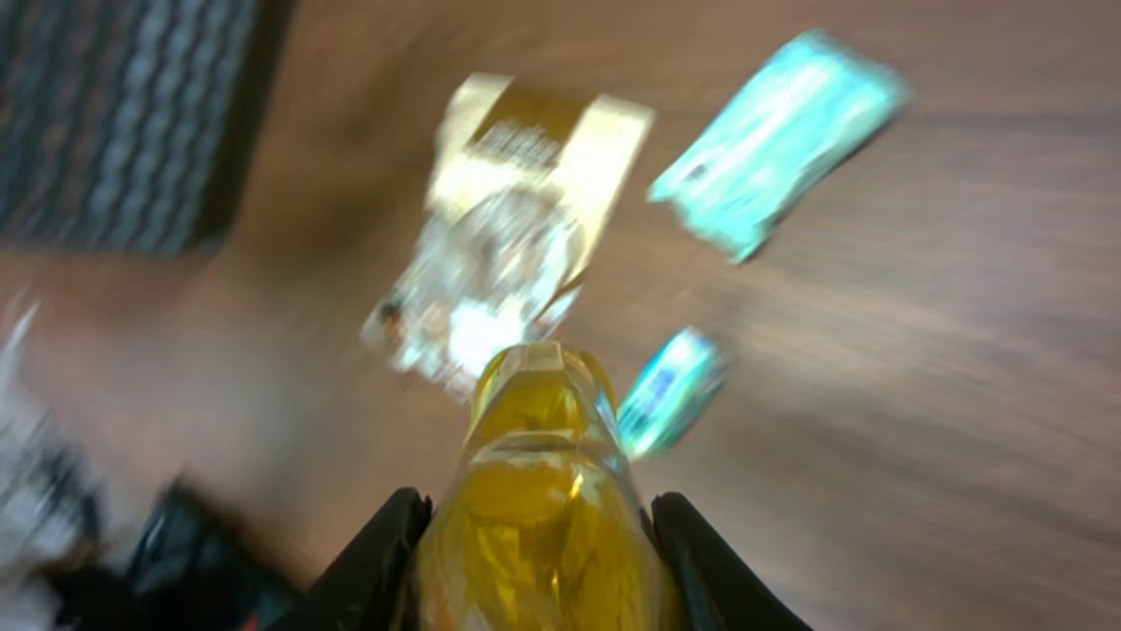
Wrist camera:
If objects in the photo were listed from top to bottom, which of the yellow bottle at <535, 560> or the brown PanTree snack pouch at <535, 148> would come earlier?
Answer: the brown PanTree snack pouch
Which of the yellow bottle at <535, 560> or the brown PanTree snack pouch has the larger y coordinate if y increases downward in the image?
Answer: the yellow bottle
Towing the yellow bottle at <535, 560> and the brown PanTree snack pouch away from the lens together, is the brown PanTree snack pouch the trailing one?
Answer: no
